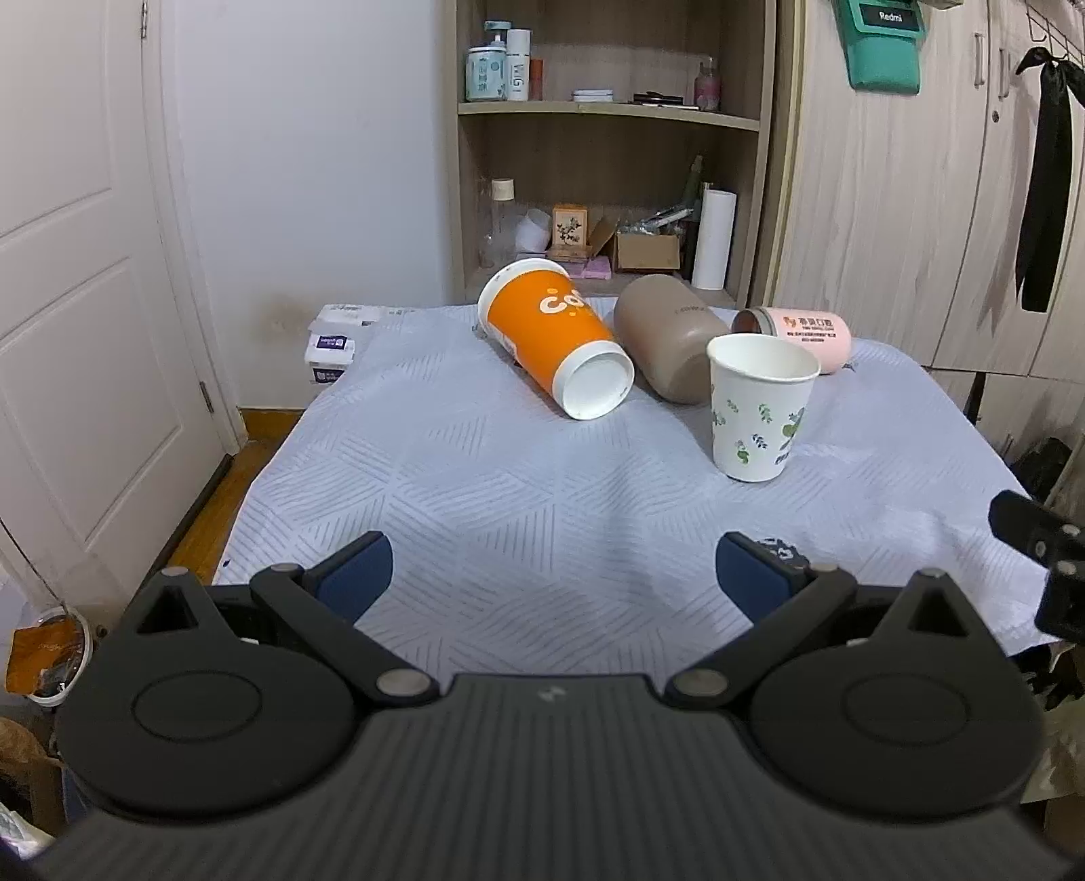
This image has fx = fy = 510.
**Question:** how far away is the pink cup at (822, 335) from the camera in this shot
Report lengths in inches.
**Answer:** The camera is 15.7 inches from the pink cup at (822, 335).

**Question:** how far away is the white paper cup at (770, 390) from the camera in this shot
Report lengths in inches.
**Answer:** The camera is 10.5 inches from the white paper cup at (770, 390).

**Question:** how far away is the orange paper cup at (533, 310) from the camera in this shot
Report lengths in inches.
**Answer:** The camera is 14.8 inches from the orange paper cup at (533, 310).

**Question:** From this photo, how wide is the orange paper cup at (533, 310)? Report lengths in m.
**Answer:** Somewhere near 0.068 metres.

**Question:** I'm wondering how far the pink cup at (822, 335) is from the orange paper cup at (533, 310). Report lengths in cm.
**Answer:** Best guess: 25.6 centimetres.

